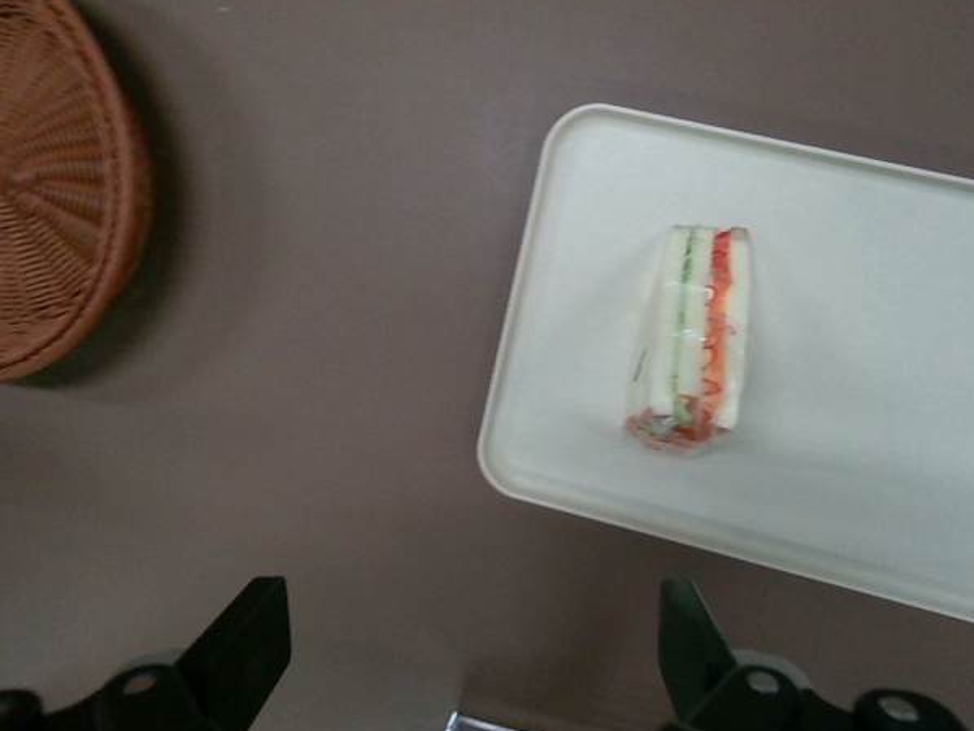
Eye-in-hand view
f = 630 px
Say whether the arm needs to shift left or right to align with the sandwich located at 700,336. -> right
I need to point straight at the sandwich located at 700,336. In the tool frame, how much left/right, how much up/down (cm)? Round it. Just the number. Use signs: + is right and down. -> 11, -5
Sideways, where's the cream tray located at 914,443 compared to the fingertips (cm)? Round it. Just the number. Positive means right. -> 26
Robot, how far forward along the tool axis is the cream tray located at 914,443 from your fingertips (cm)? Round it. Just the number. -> 24
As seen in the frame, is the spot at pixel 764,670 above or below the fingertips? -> below
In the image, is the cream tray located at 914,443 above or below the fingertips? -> above
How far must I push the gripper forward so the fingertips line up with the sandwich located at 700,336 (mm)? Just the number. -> 188
